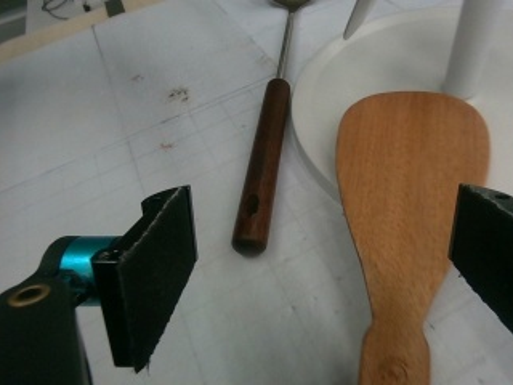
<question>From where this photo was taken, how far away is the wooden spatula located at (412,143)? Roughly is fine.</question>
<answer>18 centimeters</answer>
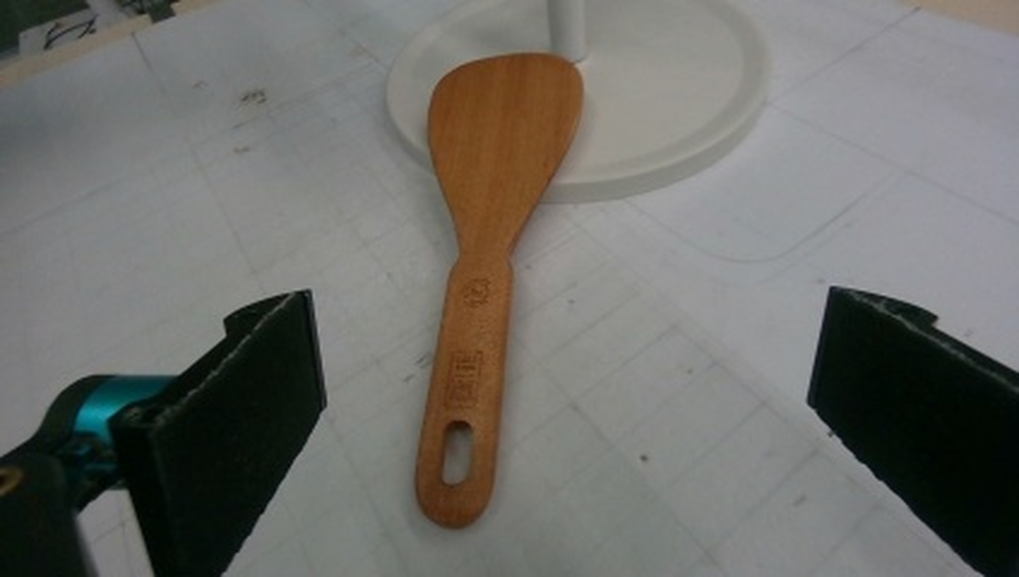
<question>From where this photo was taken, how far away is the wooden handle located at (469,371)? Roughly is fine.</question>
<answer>17 centimeters</answer>
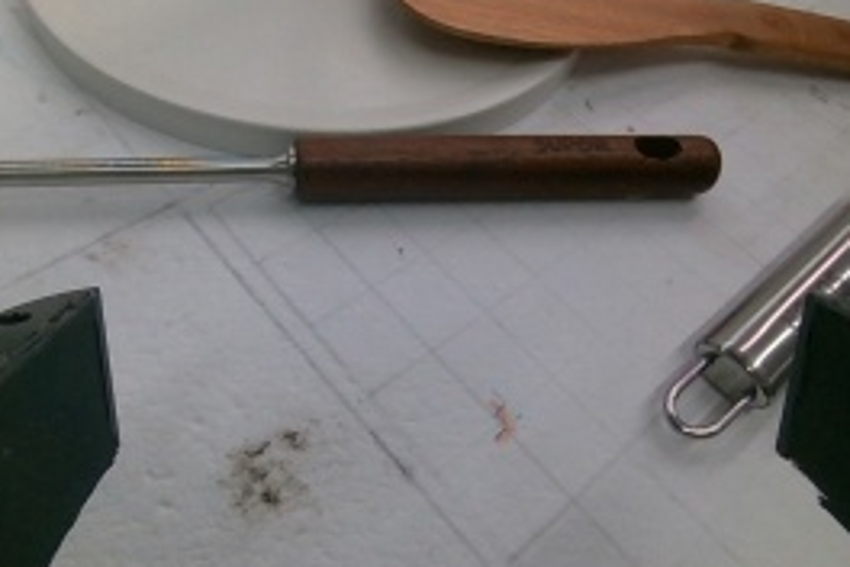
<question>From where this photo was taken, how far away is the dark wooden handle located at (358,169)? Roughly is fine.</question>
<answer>19 centimeters</answer>
